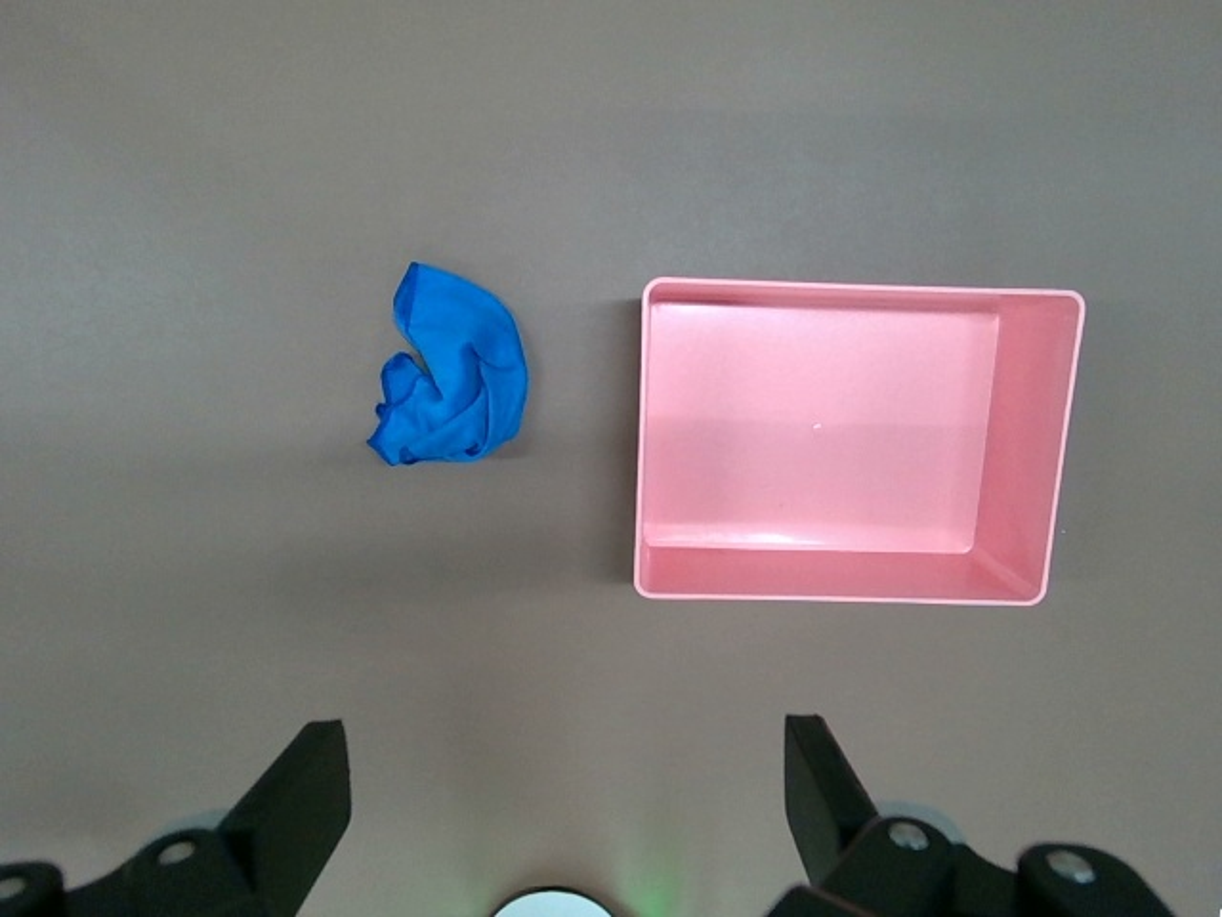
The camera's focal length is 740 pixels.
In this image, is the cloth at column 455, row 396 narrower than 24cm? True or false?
True
